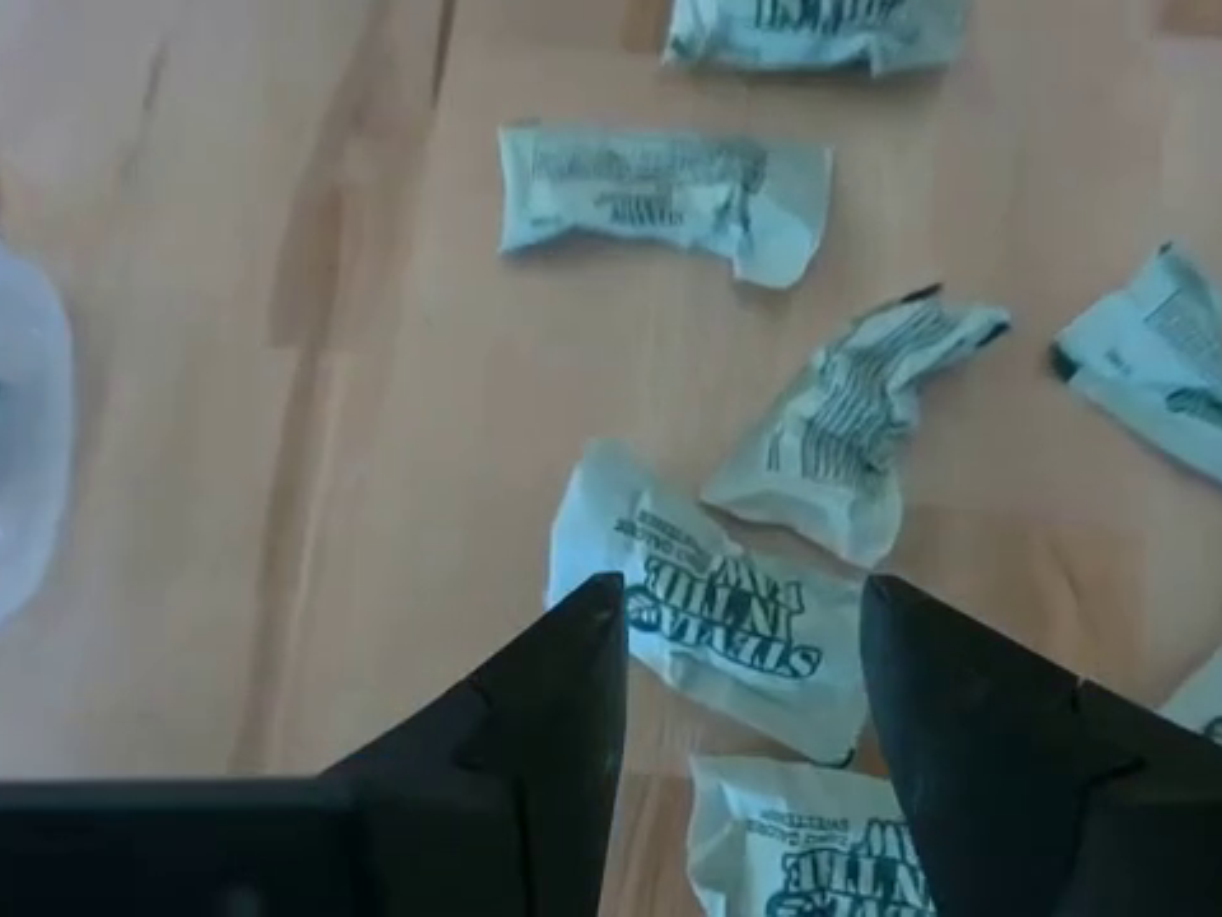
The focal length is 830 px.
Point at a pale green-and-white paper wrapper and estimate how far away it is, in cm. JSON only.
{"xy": [742, 620], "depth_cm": 12.9}
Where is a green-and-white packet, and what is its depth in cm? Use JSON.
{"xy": [724, 194], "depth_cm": 13.8}
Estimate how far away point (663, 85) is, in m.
0.152
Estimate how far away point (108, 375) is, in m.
0.146
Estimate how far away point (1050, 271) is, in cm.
14.3
